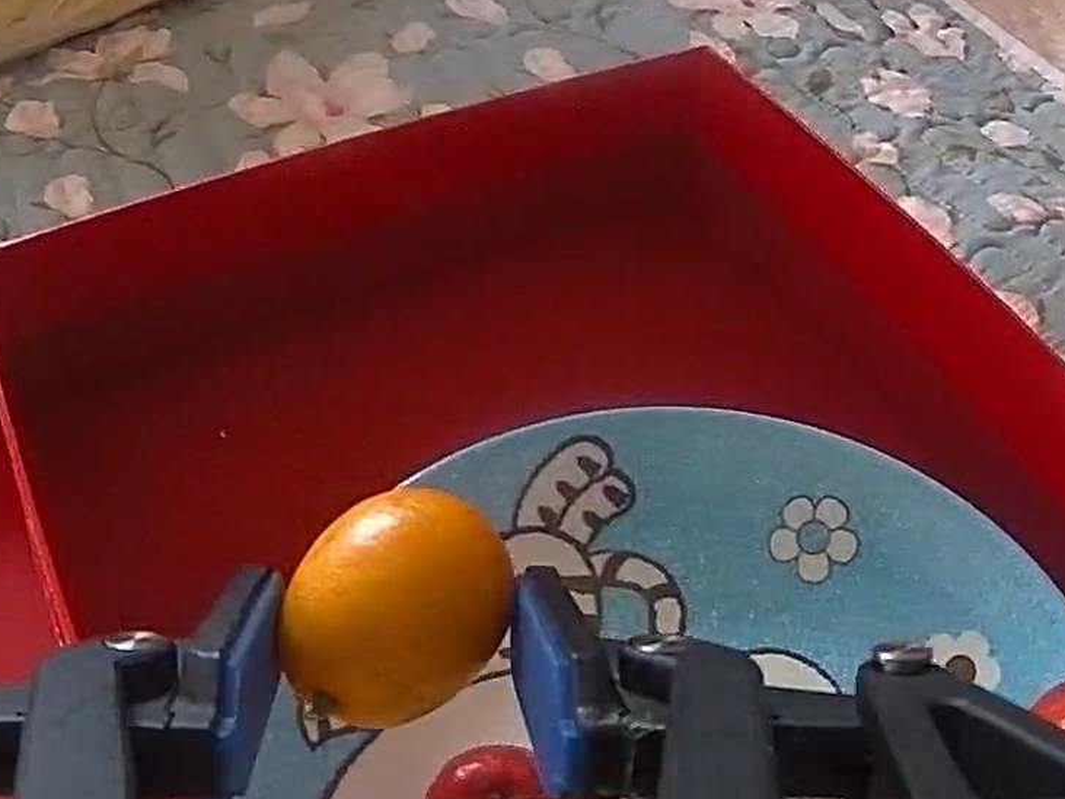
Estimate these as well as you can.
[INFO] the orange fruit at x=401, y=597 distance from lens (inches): 6
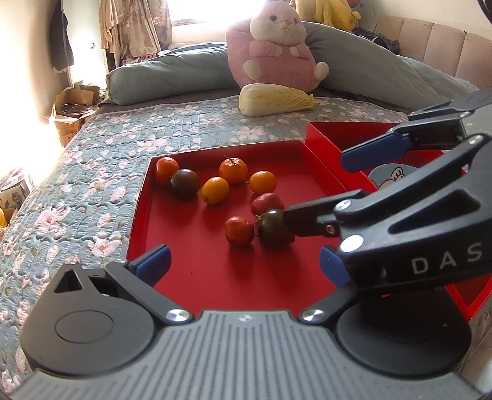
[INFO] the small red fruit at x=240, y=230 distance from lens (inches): 9
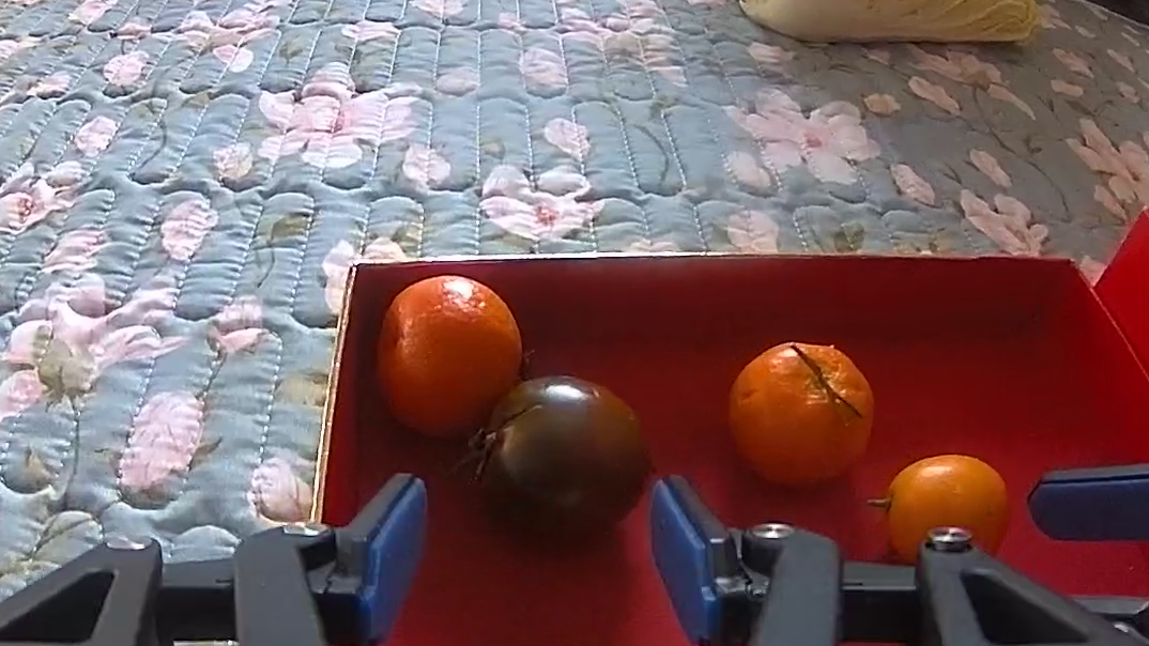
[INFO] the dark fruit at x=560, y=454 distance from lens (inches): 7
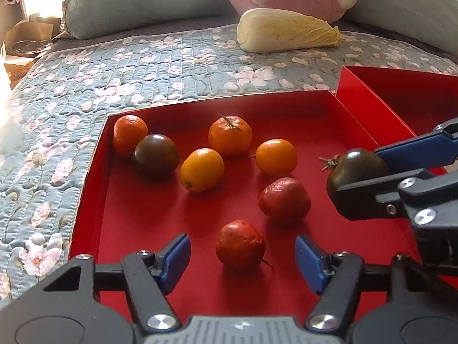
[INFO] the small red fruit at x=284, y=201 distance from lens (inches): 7
